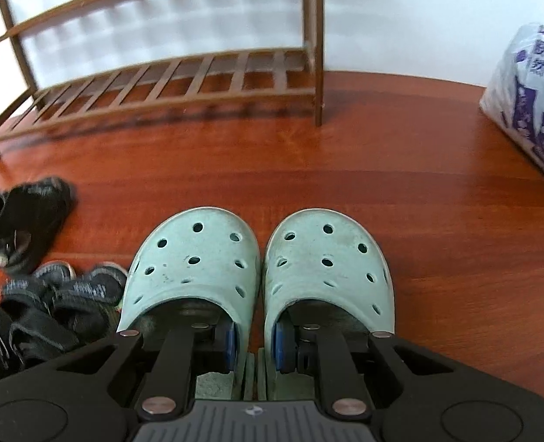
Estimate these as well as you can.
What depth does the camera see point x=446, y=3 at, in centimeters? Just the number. 49.3
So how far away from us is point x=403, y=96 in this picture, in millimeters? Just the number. 561
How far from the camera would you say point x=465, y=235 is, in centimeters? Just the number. 33.2
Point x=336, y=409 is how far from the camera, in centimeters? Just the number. 5.4
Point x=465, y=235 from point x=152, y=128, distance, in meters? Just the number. 0.494
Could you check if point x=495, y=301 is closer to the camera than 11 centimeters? no
